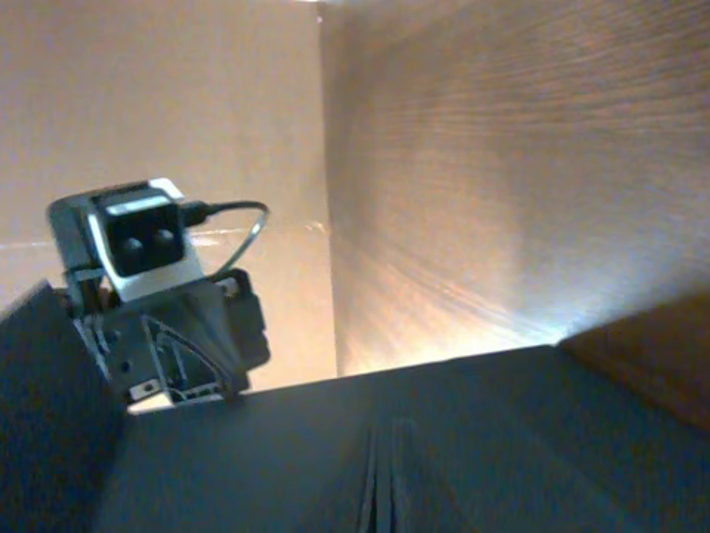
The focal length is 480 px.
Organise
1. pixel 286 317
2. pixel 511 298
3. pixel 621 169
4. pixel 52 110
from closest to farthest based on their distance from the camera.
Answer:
pixel 621 169, pixel 511 298, pixel 52 110, pixel 286 317

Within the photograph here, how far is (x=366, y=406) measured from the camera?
253 mm

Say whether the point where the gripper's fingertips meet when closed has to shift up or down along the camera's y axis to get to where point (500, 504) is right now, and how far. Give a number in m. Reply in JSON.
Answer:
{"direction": "down", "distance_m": 0.055}

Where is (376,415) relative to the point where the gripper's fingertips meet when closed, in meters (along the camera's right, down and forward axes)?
(0.006, 0.041, 0.150)

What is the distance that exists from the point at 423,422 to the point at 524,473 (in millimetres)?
56

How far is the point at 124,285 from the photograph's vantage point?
0.291 metres

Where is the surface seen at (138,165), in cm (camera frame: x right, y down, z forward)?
(-37.2, -17.5, 84.8)

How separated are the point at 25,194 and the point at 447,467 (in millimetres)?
880

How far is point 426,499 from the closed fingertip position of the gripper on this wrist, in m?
0.031

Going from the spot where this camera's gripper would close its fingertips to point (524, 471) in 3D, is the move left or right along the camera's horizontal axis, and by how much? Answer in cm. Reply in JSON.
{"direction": "right", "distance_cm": 6.5}

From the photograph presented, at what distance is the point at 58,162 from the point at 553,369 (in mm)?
853

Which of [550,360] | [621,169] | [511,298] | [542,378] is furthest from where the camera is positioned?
[511,298]

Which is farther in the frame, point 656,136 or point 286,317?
point 286,317

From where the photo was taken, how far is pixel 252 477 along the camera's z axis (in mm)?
204

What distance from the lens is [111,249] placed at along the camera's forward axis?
276mm

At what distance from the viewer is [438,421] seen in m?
0.234

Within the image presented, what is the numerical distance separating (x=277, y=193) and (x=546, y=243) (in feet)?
2.172

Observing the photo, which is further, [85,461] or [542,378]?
[542,378]

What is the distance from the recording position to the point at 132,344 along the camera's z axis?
0.968ft

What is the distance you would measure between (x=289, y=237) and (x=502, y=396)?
2.350ft

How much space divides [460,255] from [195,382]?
0.249m

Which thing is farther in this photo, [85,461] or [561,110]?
[561,110]

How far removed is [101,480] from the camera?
0.699 ft

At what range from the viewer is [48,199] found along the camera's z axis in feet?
2.734

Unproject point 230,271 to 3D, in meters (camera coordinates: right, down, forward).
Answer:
(-0.085, 0.003, 0.335)

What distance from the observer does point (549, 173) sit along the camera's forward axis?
0.303 meters

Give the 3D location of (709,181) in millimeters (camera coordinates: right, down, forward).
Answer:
(156, -38, 201)
